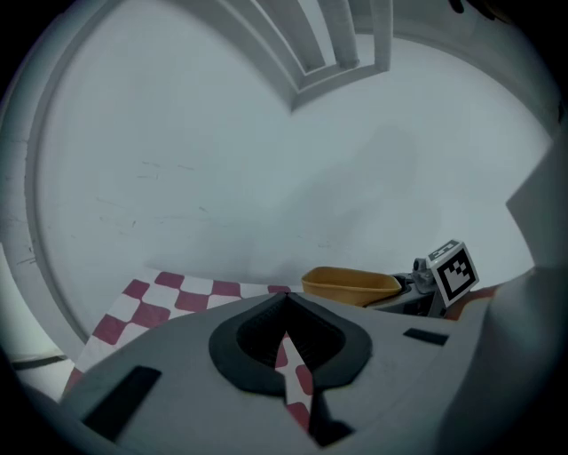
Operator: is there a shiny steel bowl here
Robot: nope
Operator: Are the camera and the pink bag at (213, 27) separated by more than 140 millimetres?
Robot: not in view
